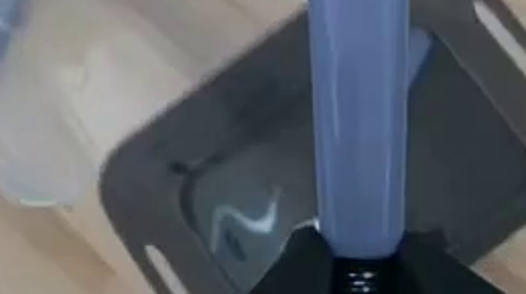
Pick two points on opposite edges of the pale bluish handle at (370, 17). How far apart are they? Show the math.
Physical span ≈ 1.3 cm
Edge pixels: (311, 17), (407, 17)
Span in the image = 407 - 311 = 96 px
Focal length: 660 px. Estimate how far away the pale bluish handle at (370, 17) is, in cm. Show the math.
Distance = focal length · physical span / span in the image = 660 · 1.3 / 96 = 8.9 cm
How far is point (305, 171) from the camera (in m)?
0.366
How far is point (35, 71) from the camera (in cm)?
39.4
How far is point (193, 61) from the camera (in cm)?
38.3
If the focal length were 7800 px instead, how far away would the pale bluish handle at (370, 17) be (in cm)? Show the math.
Distance = focal length · physical span / span in the image = 7800 · 1.3 / 96 = 105.6 cm
